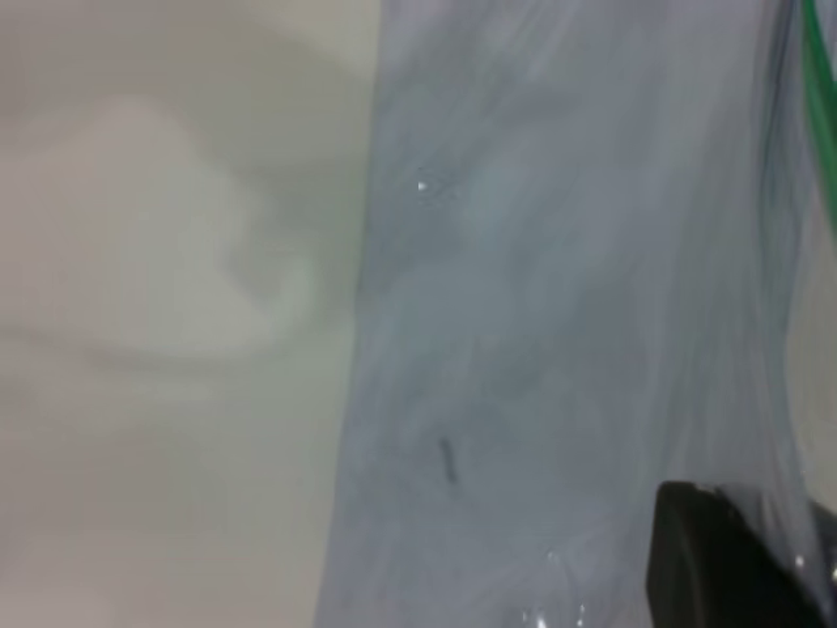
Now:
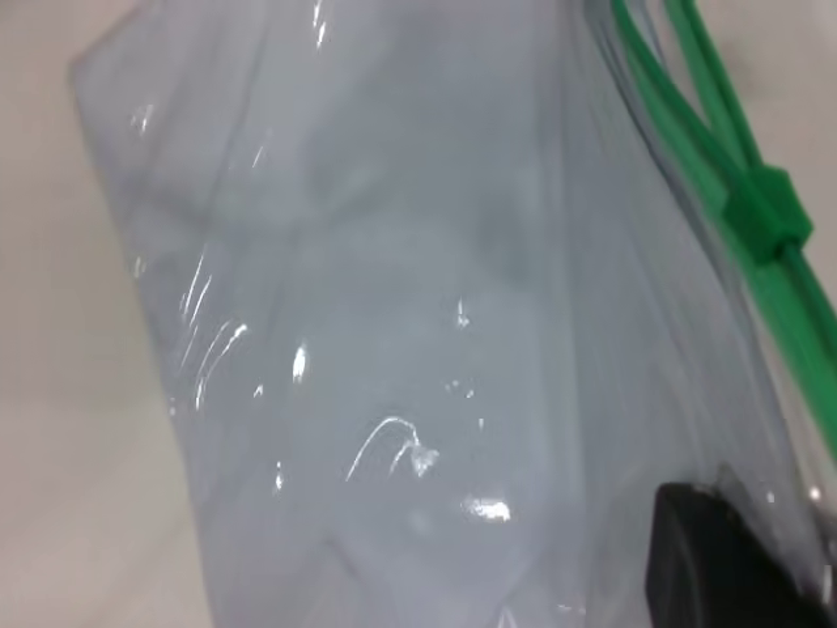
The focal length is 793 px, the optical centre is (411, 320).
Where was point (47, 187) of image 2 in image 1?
out of view
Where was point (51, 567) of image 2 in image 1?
out of view
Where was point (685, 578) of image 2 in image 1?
on the gripper
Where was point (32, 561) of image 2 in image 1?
out of view
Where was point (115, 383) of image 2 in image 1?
out of view
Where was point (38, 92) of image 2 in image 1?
out of view
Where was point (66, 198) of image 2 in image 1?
out of view
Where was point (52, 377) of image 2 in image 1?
out of view
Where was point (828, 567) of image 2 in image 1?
on the gripper
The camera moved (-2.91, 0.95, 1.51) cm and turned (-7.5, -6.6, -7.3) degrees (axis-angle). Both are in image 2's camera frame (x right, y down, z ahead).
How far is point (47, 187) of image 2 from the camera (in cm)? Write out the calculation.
In image 1: out of view, so can't triangulate
Depth by eye ≈ 33.1 cm
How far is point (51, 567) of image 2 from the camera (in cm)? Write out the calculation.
In image 1: out of view, so can't triangulate
Depth by eye ≈ 28.3 cm
